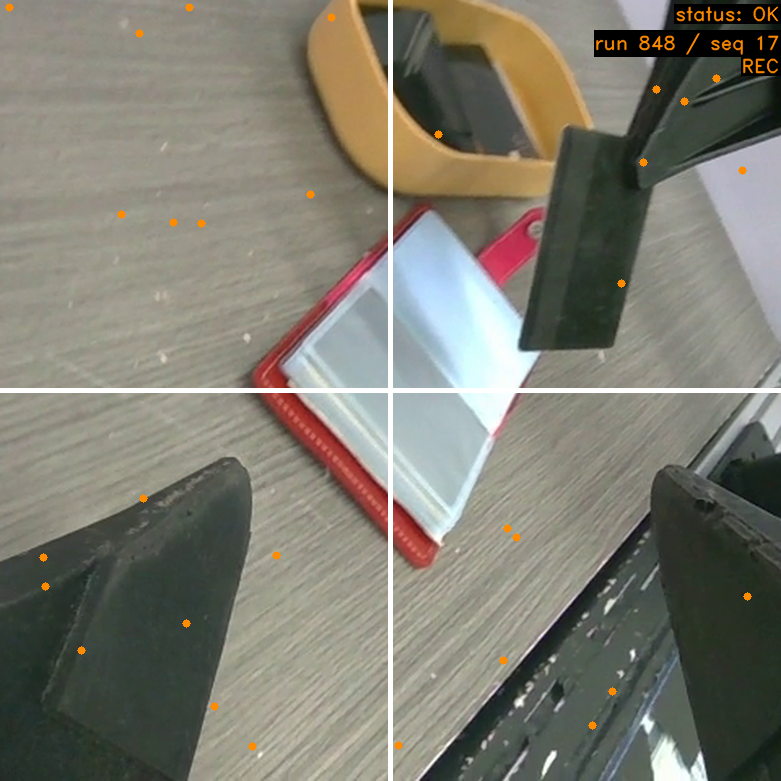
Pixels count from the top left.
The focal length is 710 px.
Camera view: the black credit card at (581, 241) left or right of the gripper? The answer is right.
